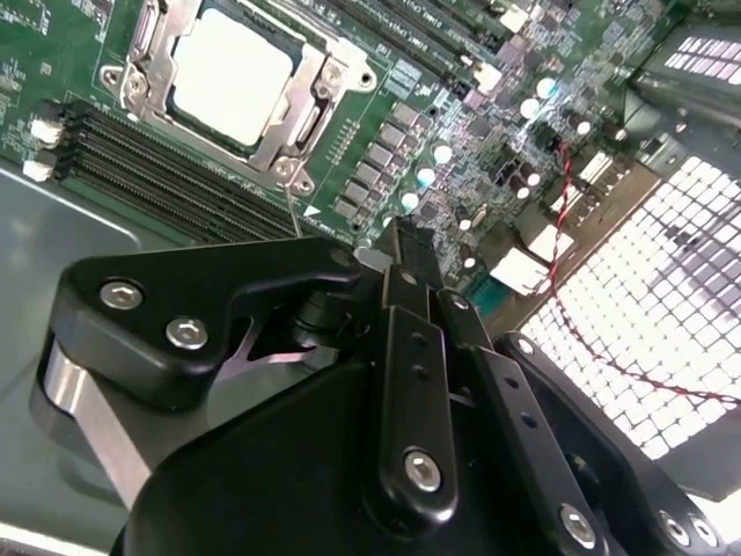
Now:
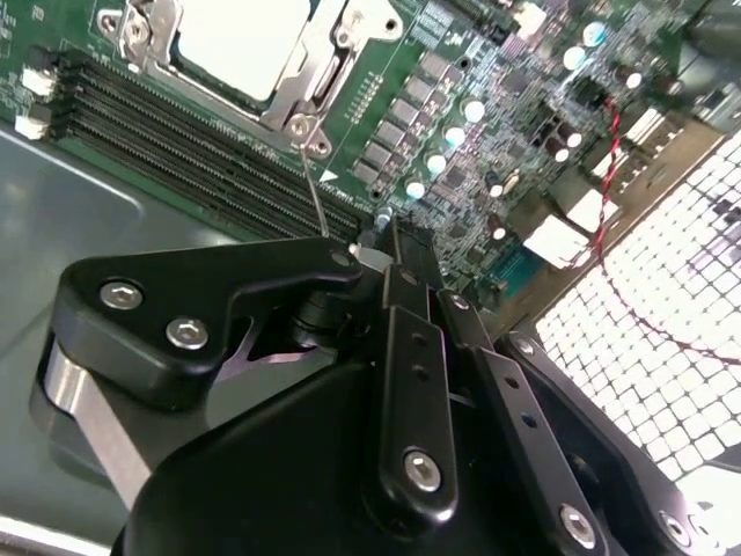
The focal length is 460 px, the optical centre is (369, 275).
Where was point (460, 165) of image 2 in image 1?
[432, 200]
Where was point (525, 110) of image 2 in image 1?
[489, 152]
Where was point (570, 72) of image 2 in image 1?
[527, 120]
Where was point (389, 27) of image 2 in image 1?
[364, 80]
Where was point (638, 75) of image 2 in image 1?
[587, 123]
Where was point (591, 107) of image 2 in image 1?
[547, 150]
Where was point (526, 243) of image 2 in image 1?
[492, 273]
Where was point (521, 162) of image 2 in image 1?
[488, 198]
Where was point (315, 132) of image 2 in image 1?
[298, 172]
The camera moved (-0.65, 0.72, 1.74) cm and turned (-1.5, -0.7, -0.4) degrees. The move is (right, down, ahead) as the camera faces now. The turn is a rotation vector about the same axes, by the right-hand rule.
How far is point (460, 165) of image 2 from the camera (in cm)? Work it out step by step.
In image 1: (432, 200)
Lens distortion: small
Without the rotation = (432, 200) rotated by (1.5, 0.7, 0.4) degrees = (439, 188)
Disparity in y = 188 - 165 = 23 px
Pixels from centre = 188 - 275 = -87 px
Depth = (focal length * move down - pixels from centre * move ahead) / disparity = (460 * 0.72 - (-87) * 1.74) / 23 = (331.2 - (-151.38)) / 23 = 482.58 / 23 = 21.0 cm
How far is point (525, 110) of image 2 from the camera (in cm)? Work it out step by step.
In image 1: (489, 152)
Lens distortion: small
Without the rotation = (489, 152) rotated by (1.5, 0.7, 0.4) degrees = (497, 139)
Disparity in y = 139 - 110 = 29 px
Pixels from centre = 139 - 275 = -136 px
Depth = (focal length * move down - pixels from centre * move ahead) / disparity = (460 * 0.72 - (-136) * 1.74) / 29 = (331.2 - (-236.64)) / 29 = 567.84 / 29 = 19.6 cm
